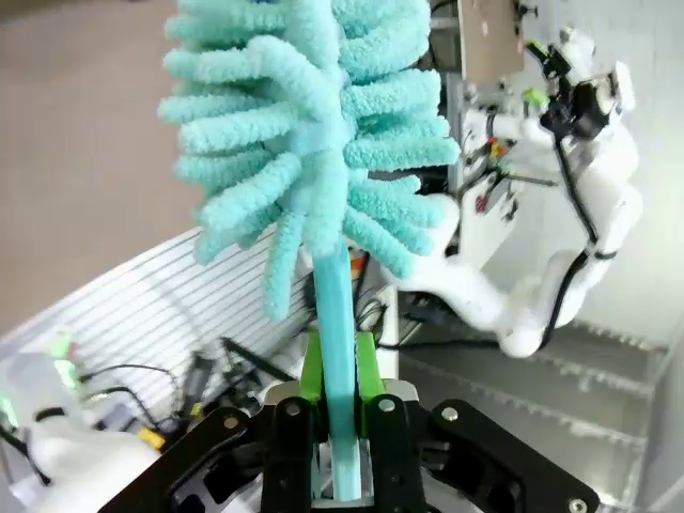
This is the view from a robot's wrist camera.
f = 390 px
What's the camera's distance to the point at x=185, y=73?
~3.3 inches.
What's the distance to the point at x=77, y=237 from the camera position?
~18.5 inches.
is the point at x=249, y=155 behind the point at x=601, y=181 depth-wise
Answer yes or no.
No.
Quick one: depth of the point at x=529, y=148?
~104.2 inches.
In this picture, how far from the camera is the point at x=640, y=434?
~88.5 inches.
